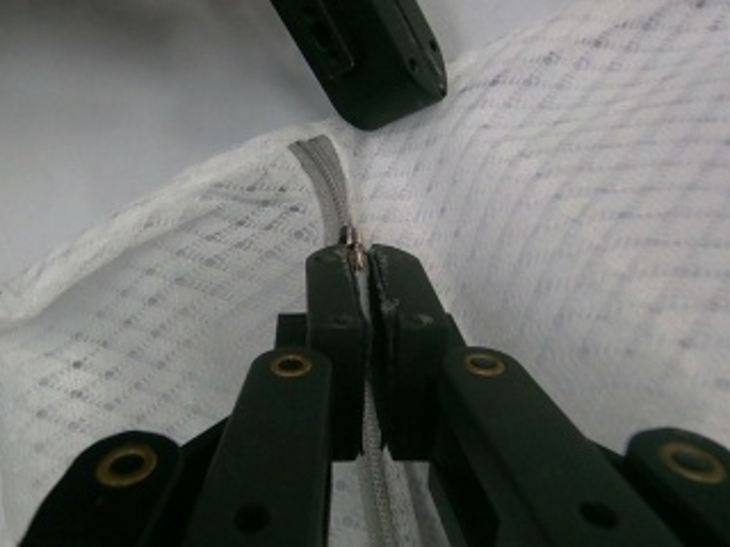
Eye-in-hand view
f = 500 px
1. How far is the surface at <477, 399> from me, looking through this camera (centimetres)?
6.4cm
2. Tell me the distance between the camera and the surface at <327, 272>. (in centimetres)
9.0cm
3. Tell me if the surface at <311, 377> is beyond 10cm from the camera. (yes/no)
No
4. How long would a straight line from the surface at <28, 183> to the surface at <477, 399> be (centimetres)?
15.7cm
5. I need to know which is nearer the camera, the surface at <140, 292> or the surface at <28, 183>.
The surface at <140, 292>
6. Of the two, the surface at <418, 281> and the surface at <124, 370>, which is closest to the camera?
The surface at <418, 281>
